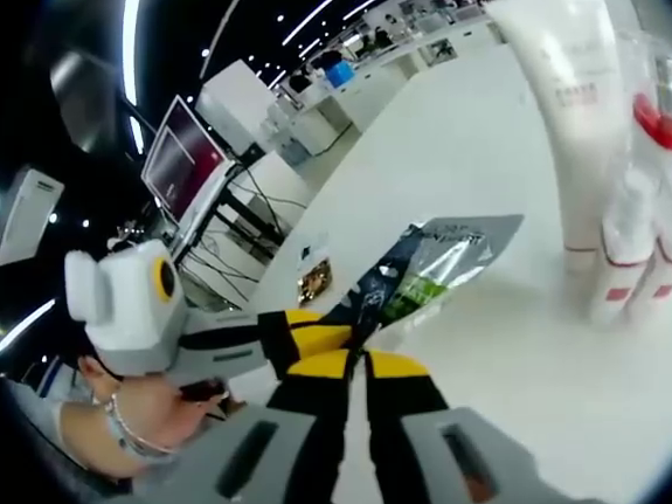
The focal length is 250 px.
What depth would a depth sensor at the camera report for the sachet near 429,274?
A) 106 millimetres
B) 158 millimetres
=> B
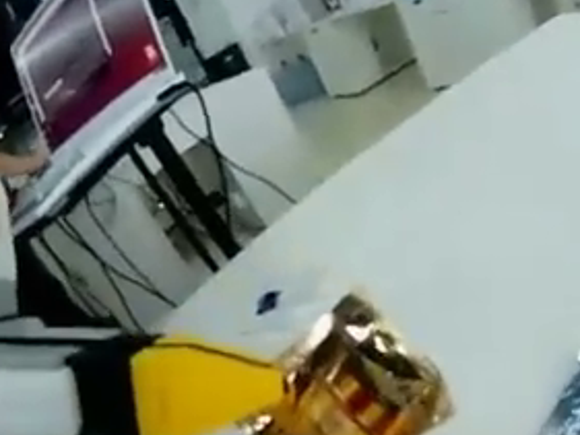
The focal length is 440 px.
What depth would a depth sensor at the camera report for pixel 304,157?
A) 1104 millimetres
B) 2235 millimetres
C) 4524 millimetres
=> B
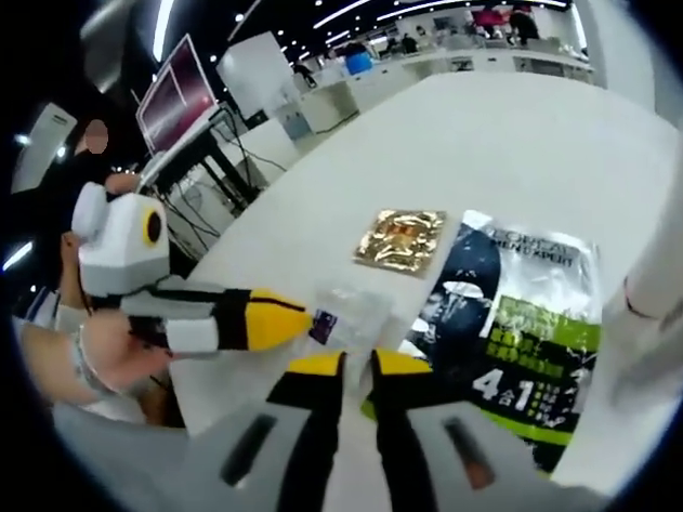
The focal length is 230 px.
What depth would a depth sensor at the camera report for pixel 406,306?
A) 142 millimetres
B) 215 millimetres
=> A
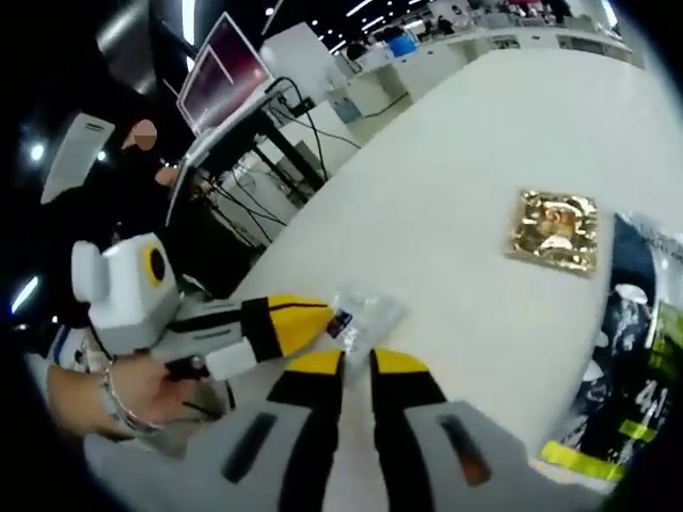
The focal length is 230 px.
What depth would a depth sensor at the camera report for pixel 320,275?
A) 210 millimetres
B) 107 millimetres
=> A
